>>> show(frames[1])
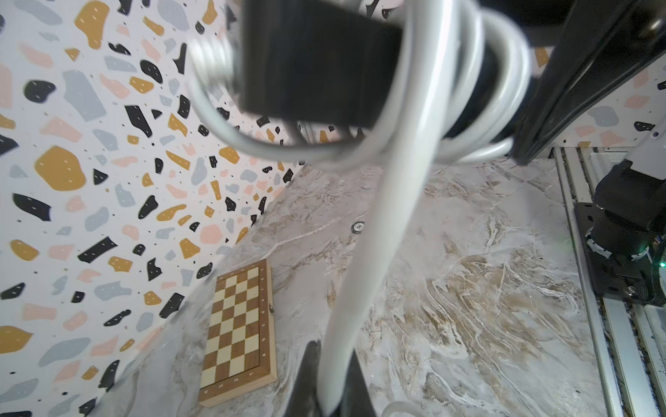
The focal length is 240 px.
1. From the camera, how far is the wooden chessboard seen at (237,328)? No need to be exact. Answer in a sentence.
I'd say 44 cm.
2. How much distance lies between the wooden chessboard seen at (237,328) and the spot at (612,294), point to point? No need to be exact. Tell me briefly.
61 cm
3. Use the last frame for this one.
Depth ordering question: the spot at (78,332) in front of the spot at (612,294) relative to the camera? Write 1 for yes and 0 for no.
0
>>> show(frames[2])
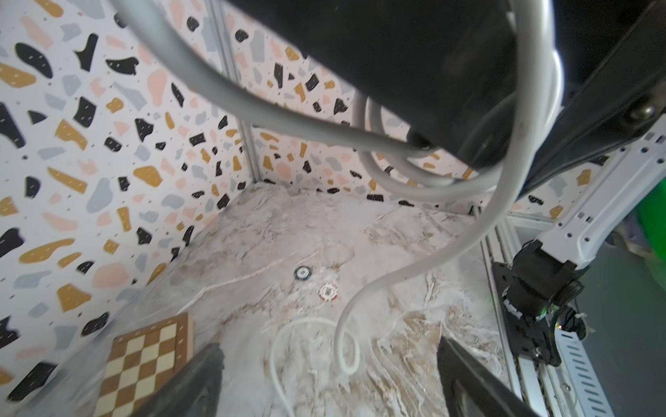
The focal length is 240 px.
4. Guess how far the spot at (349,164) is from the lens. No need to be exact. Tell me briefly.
Maybe 76 cm.
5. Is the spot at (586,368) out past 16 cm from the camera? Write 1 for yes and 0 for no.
1
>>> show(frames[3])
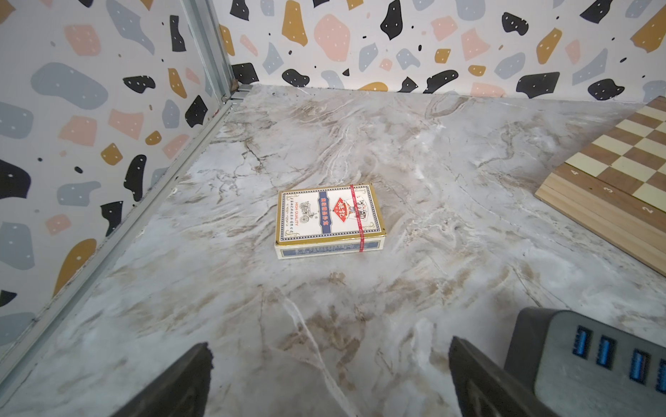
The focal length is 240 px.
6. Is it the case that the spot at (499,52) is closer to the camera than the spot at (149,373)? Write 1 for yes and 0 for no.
0
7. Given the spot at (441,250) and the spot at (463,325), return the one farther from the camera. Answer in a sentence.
The spot at (441,250) is the more distant one.
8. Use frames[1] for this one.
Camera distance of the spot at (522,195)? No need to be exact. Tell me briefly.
Roughly 55 cm.
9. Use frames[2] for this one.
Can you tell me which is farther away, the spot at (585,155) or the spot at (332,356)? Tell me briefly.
Farther: the spot at (332,356)
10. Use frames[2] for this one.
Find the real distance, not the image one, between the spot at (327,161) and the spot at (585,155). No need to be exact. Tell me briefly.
Around 69 cm.
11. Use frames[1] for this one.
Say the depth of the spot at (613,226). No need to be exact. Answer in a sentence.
I'd say 39 cm.
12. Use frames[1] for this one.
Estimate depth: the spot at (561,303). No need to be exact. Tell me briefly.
Close to 37 cm.
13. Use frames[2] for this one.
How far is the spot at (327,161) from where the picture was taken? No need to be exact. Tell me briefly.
Depth: 77 cm.
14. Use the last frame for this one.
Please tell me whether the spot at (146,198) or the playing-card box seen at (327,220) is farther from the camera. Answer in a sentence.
The spot at (146,198) is more distant.
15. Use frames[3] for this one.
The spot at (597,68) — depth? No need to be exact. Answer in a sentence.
The depth is 37 cm.
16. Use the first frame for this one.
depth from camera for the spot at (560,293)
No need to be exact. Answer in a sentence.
The camera is 38 cm from the spot at (560,293).
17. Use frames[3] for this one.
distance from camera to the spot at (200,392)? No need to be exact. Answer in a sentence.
I'd estimate 8 cm.
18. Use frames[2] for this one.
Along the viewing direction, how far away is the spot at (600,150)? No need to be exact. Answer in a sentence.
The camera is 11 cm from the spot at (600,150).
